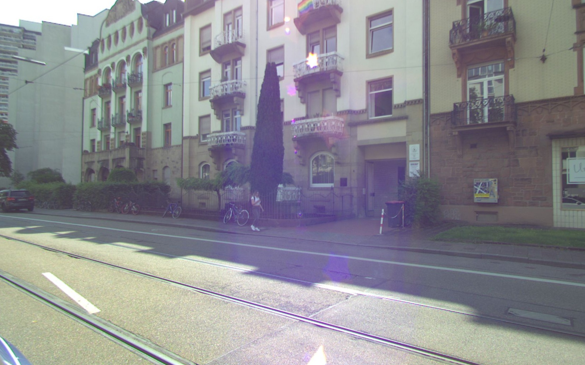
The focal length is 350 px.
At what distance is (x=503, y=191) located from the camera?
15.1 m

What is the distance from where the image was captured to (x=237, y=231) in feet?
46.9

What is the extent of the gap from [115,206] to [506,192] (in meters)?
22.6

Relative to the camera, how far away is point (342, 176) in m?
19.6

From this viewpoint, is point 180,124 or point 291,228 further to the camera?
point 180,124

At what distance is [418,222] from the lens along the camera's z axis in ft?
47.3

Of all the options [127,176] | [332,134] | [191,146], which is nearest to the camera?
[332,134]

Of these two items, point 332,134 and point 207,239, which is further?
point 332,134

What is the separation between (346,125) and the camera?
19.5 meters

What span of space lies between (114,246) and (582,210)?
53.9 ft

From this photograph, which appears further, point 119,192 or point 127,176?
point 127,176

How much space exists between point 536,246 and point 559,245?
0.52m

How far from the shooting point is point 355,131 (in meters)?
19.3

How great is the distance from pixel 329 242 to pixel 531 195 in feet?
30.0

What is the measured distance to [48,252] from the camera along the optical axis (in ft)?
29.1

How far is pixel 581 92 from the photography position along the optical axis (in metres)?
13.5

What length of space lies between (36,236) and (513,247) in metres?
14.8

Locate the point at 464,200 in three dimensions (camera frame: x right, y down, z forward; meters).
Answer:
(7.79, 0.80, 15.98)

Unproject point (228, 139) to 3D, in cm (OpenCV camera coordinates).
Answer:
(-436, -281, 2406)

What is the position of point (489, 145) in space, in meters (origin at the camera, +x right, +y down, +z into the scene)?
(8.61, -1.58, 15.46)

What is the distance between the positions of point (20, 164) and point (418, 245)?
70614 millimetres

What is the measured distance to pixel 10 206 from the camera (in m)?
26.4

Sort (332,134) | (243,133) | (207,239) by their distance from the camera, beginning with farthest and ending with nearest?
(243,133)
(332,134)
(207,239)
